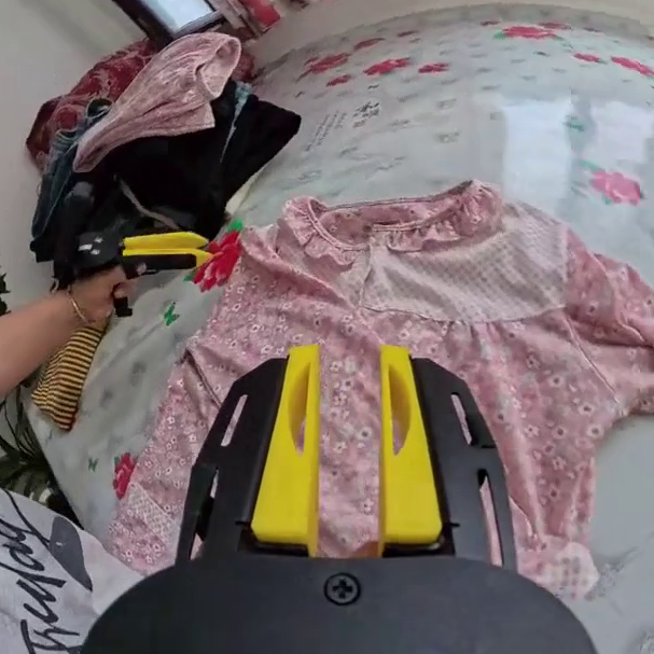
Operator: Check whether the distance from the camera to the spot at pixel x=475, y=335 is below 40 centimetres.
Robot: Yes.
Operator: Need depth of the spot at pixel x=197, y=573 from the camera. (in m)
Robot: About 0.041 metres.
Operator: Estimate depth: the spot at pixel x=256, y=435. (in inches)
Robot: About 3.1 inches.
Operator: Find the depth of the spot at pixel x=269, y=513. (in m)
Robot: About 0.059 metres.
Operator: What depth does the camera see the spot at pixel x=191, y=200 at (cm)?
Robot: About 51.4 centimetres.
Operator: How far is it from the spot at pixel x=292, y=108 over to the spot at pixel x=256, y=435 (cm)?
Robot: About 101.3 centimetres.
